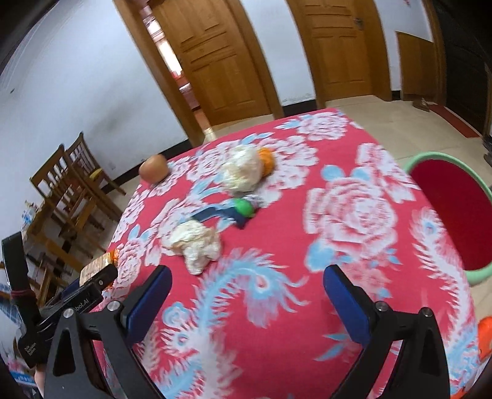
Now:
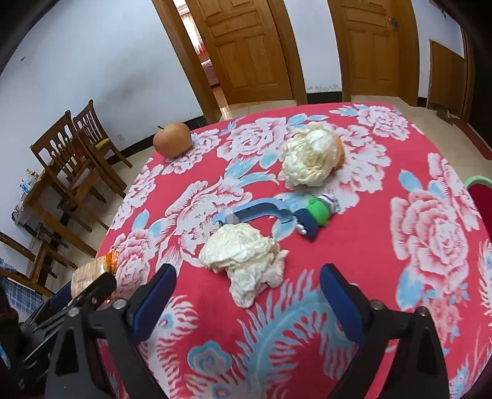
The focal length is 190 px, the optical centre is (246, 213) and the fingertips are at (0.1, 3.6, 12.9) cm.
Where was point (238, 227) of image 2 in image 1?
[189, 222]
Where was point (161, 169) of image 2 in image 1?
[148, 193]
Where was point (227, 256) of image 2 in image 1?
[179, 238]
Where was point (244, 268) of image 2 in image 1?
[190, 246]
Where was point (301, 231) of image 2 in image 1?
[233, 223]
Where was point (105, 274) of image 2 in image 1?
[109, 265]
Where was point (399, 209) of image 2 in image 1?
[315, 196]
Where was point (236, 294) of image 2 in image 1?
[189, 265]
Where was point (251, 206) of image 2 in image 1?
[202, 210]
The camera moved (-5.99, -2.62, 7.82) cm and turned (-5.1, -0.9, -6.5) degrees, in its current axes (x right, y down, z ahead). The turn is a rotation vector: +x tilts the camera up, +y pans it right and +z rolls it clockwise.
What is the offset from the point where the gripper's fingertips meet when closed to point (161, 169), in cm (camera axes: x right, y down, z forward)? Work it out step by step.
In image 1: (148, 193)
Lens distortion: too large to triangulate
Depth by eye: about 31.6 cm
Right of the camera: about -15.6 cm
Down from the camera: about -8.1 cm
From the fingertips = (right, down, depth) - fingertips = (-15.6, -8.1, 31.6) - (0.1, 3.6, 12.9) = (-15.7, -11.7, 18.7) cm
Between the fingers? no
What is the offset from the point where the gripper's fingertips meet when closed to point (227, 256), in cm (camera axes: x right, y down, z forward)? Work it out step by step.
In image 1: (179, 238)
Lens distortion: too large to triangulate
Depth by eye: about 12.3 cm
Right of the camera = (x - centre x) * depth / focal length = (227 - 246) * 12.3 / 190 = -1.2 cm
Down from the camera = (y - centre y) * depth / focal length = (256 - 213) * 12.3 / 190 = 2.8 cm
From the fingertips = (right, down, depth) - fingertips = (-1.2, 2.8, 12.3) - (0.1, 3.6, 12.9) = (-1.3, -0.8, -0.6) cm
Between the fingers? yes
